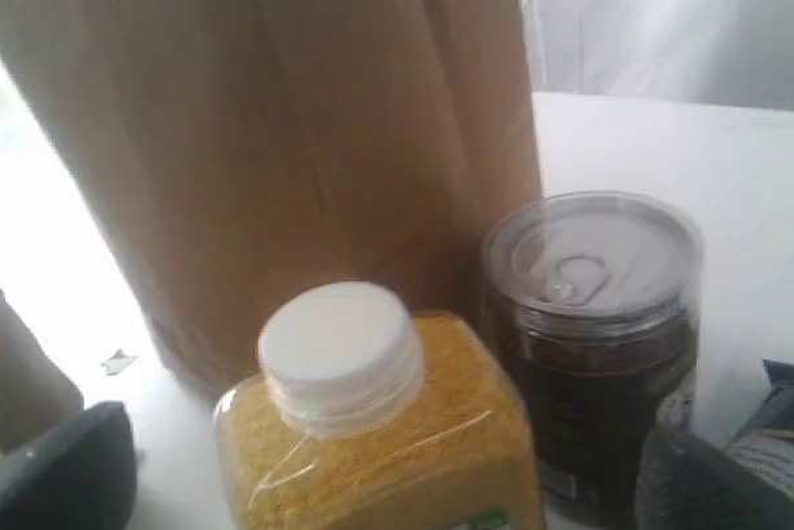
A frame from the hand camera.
Question: Is the yellow bottle near (377, 453) within 0.01 metres of the gripper's line of approach?
Answer: no

Question: Distance the end effector must still advance to draw level with the yellow bottle near (377, 453)? I need it in meters. Number only.
Answer: 0.039

Question: Going 0.05 metres along the direction the fingers point: short of the can near (594, 272) still?
Answer: yes

Question: Estimate how far the can near (594, 272) sits to the left or right of the gripper tips. I need it in meters. Number only. Use signs: + is right.
Answer: 0.072

